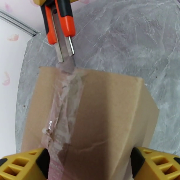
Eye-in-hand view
What depth would a depth sensor at the camera report for the box at [102, 113]? No need to be exact. Don't use digits.
ninety-one millimetres
What's the range from the camera to the knife at [61, 27]? No need to be exact. Don't use digits.
one hundred one millimetres
Straight-line distance, the box at [102, 113] to the knife at [61, 27]? No need to be exact. Don't use digits.
eighty-three millimetres
distance camera the point at [148, 20]
No need to be exact. Don't use digits.
two hundred fifty-six millimetres
